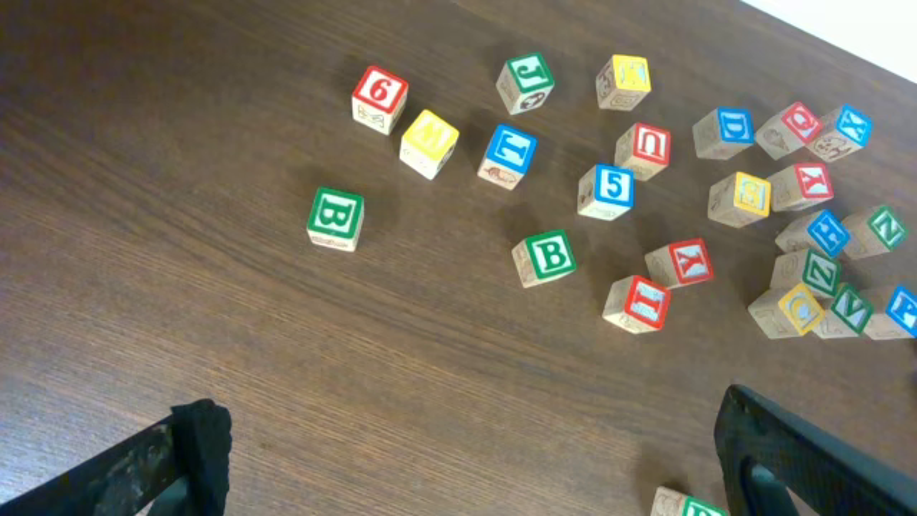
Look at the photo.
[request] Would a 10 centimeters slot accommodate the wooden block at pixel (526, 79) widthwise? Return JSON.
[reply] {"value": true}
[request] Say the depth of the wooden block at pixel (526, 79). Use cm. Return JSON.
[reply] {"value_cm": 34.9}
